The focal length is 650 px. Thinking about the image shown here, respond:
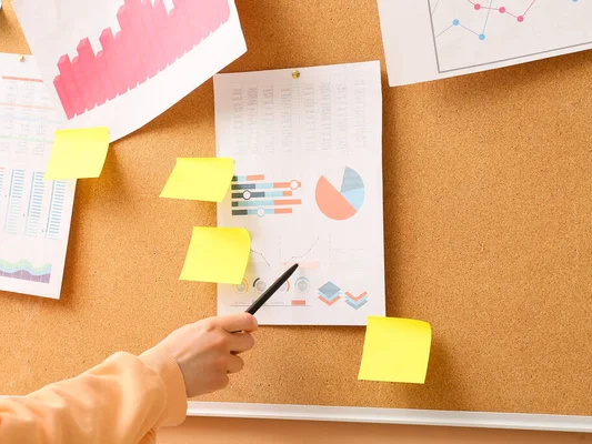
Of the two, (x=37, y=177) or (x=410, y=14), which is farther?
(x=37, y=177)

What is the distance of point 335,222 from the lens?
2.47 ft

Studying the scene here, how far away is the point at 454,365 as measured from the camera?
28.6 inches

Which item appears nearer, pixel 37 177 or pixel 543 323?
pixel 543 323

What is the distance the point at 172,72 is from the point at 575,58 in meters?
0.46

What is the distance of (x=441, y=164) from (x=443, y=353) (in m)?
0.21

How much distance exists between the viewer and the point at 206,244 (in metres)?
0.79

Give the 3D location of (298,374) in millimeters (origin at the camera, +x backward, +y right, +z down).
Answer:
(-771, 3, 181)

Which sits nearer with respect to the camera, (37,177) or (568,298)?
(568,298)

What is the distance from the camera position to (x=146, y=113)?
82 centimetres

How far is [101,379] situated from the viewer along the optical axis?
625 mm

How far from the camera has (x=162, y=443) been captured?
81 centimetres

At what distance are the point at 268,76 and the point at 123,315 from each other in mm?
349

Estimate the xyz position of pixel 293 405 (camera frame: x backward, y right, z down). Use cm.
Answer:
(-77, 0, 22)

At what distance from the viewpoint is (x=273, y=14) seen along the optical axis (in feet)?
2.56

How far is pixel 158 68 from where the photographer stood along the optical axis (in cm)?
80

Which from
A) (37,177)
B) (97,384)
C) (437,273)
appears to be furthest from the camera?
(37,177)

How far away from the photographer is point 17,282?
858mm

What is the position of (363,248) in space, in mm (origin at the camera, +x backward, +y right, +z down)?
(-746, 77, 30)

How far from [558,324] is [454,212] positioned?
162mm

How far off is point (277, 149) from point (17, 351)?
435 millimetres

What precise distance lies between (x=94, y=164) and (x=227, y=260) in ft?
0.70

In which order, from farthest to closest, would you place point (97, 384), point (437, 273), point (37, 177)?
point (37, 177) > point (437, 273) > point (97, 384)
